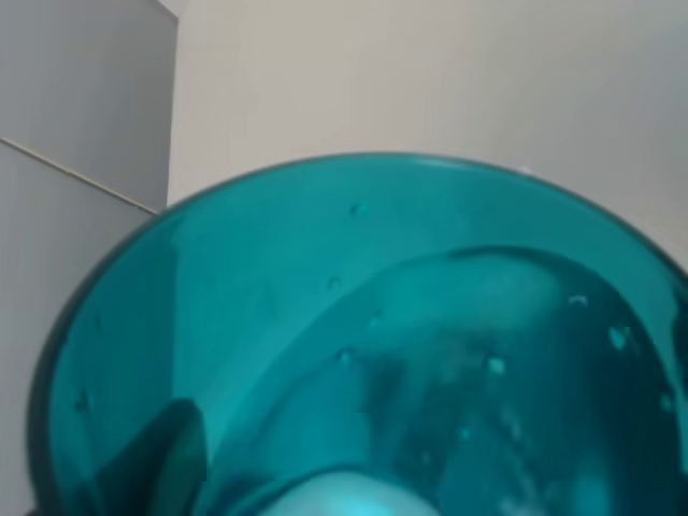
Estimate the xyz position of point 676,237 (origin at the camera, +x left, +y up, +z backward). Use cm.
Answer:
(-11.8, 0.6, -23.4)

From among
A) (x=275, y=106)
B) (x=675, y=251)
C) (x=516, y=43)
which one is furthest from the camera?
(x=275, y=106)

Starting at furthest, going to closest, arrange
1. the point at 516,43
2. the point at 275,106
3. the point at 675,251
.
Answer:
the point at 275,106 > the point at 516,43 > the point at 675,251

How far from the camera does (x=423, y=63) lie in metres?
0.360

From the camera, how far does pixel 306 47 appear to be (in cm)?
44.5

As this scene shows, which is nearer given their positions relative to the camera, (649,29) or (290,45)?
(649,29)

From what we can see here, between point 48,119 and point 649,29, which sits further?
point 48,119

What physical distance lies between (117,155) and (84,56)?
0.081 metres

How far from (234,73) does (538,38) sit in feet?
0.835

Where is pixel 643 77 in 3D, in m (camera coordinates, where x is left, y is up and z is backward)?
(-0.122, 0.072, -0.268)

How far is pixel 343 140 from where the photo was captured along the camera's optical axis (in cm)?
38.0

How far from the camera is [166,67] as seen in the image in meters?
0.593

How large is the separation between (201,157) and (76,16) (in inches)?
6.44

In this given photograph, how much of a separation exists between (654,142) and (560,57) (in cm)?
6.9

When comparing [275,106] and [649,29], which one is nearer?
[649,29]

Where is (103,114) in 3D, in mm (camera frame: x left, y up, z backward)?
(191, 112, -527)

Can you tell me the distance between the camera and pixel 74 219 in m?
0.483

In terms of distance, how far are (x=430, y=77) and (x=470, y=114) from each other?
4.2cm

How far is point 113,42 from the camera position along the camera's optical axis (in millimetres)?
550

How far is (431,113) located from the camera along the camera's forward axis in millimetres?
341

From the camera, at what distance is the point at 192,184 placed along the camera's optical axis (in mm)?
475

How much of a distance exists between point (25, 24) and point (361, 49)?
0.851ft

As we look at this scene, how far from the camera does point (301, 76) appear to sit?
43.5 cm
